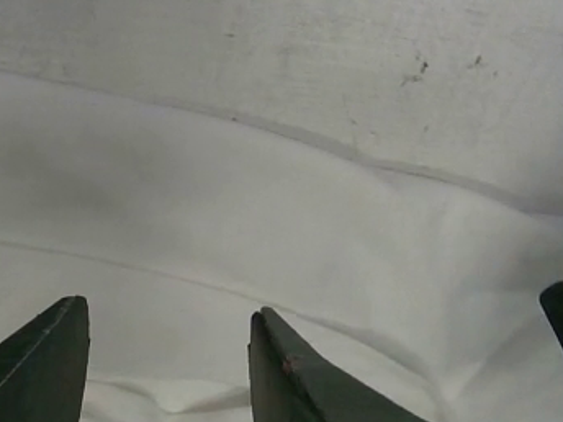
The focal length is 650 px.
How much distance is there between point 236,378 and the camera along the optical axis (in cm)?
25.5

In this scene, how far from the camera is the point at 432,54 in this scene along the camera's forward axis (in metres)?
0.24

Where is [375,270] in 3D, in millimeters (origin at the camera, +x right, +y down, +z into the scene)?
(37, 24, 266)

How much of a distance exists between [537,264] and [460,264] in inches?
1.89

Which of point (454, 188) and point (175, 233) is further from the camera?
point (454, 188)

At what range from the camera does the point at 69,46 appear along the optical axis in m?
0.17

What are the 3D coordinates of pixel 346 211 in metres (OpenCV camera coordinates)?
(0.023, 0.000, 0.244)

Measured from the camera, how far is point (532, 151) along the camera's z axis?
0.918 ft

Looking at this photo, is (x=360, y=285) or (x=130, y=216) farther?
(x=360, y=285)

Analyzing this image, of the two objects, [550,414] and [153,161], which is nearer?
[153,161]

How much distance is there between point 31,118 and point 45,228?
35 millimetres

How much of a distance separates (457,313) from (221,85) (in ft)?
0.55

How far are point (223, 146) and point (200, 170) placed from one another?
11 mm

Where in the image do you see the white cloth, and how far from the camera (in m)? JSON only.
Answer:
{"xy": [161, 203], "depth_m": 0.206}

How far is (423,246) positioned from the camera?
0.27m

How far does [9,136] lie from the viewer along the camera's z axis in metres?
0.17

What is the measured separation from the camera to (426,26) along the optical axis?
22.9 centimetres

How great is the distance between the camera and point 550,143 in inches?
11.15
